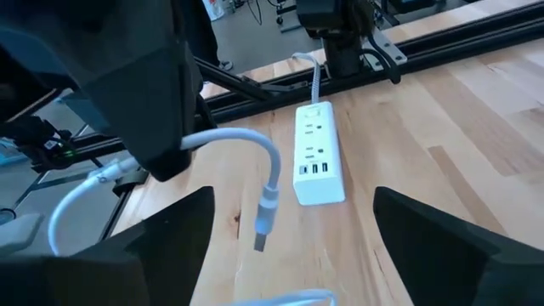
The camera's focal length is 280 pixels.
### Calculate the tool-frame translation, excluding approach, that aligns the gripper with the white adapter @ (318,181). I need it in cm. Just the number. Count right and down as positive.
3.6, 6.8

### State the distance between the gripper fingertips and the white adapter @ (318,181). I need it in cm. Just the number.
16.7

